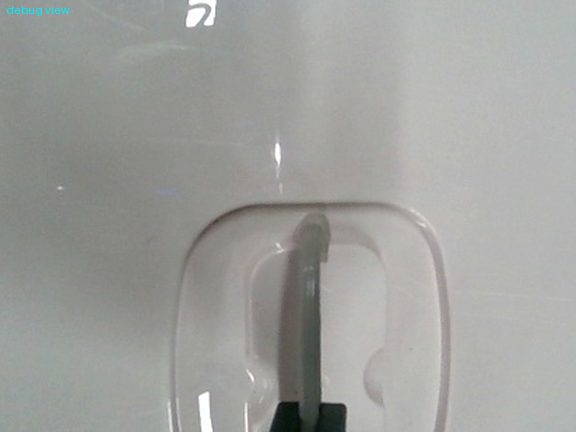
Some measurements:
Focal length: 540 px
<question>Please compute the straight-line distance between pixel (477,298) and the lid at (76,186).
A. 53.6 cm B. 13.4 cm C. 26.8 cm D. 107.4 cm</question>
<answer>B</answer>
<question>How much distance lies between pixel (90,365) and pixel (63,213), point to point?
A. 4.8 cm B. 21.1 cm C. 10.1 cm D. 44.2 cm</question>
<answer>A</answer>
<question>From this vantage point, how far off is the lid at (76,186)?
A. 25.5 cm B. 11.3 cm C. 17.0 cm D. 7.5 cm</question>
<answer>C</answer>
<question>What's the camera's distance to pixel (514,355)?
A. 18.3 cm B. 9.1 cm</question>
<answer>A</answer>
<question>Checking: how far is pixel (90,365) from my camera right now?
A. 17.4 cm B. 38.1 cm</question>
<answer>A</answer>
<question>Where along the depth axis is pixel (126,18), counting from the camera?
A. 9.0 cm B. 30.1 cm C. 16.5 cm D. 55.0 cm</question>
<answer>C</answer>
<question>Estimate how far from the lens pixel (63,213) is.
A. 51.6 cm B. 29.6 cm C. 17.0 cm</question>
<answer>C</answer>
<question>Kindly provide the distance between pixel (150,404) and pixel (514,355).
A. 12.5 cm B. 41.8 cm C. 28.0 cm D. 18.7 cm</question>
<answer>A</answer>
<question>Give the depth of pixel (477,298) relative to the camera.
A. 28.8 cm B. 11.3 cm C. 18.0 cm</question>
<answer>C</answer>
